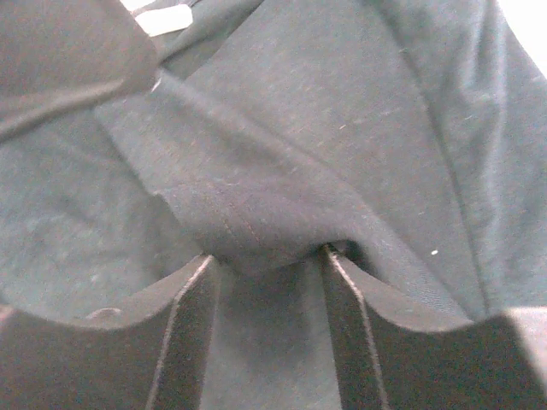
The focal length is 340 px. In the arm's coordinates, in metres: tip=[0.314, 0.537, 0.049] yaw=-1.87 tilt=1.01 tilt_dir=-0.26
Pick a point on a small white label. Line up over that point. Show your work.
Small white label: at (160, 21)
Where the gripper would land: (271, 252)
Error right in the picture ~ -0.059 m
Error up in the picture ~ 0.119 m
Picture right, in the arm's axes = (cos(yaw), sin(yaw)) = (cos(-1.87), sin(-1.87)) = (-0.295, -0.956)
Picture up, in the arm's axes = (-sin(yaw), cos(yaw)) = (0.956, -0.295)
Move = error right * picture right + error up * picture up = -0.059 * (-0.295, -0.956) + 0.119 * (0.956, -0.295) = (0.131, 0.021) m
New position = tip + move = (0.314, 0.537) + (0.131, 0.021) = (0.445, 0.558) m
Length of the move = sqrt(0.131**2 + 0.021**2) = 0.133 m
Lined up before moving (within 0.02 m)? 0.133 >= 0.02, so no
